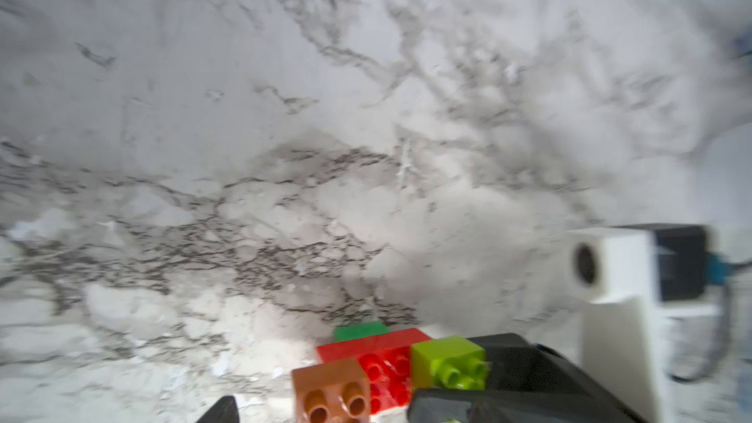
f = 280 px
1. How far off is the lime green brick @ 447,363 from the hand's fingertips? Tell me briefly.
The distance separating the lime green brick @ 447,363 from the fingertips is 0.060 metres.
